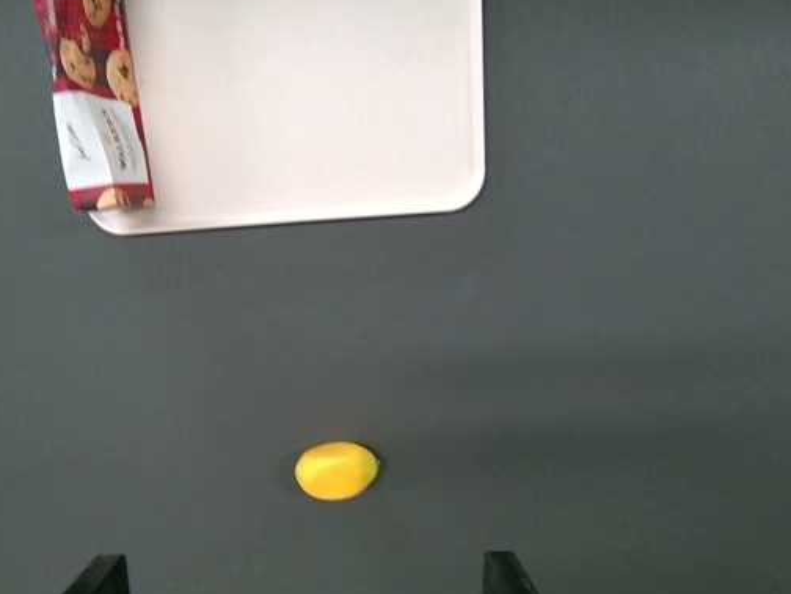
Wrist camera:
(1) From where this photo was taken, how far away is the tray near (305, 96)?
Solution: 55.3 cm
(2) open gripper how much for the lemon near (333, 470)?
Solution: 5.8 cm
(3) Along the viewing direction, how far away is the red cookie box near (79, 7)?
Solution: 48.5 cm
